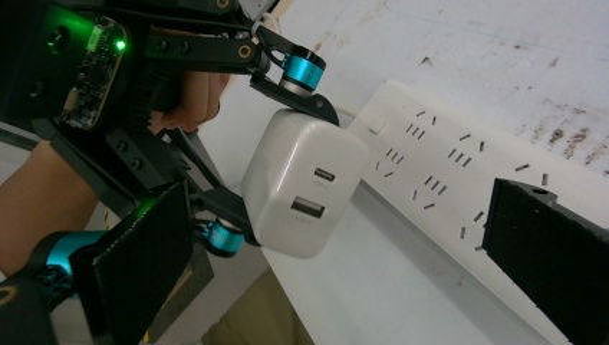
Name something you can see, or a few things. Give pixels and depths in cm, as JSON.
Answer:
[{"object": "charger", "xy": [305, 184], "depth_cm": 10.6}, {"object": "strip", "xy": [445, 178], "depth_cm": 21.7}]

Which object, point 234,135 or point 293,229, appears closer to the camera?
point 293,229

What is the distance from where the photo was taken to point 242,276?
4.388ft

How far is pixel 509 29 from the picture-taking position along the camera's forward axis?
0.857 feet

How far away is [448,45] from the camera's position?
0.292m

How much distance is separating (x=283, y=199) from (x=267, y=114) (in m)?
0.341

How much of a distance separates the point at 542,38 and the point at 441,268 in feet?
0.640

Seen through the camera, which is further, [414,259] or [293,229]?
[414,259]

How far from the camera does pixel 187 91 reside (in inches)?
6.97

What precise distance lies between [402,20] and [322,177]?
0.307 metres

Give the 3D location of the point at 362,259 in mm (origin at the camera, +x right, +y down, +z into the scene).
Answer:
(49, 74, 264)

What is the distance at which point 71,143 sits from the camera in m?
0.132

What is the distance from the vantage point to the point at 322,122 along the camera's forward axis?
102mm

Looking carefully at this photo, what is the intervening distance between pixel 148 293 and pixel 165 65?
0.103 m

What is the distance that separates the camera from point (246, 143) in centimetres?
43.6

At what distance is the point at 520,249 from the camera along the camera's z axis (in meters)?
0.083

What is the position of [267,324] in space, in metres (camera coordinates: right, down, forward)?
(-0.053, 0.222, 0.455)

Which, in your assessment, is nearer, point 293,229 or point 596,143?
point 293,229
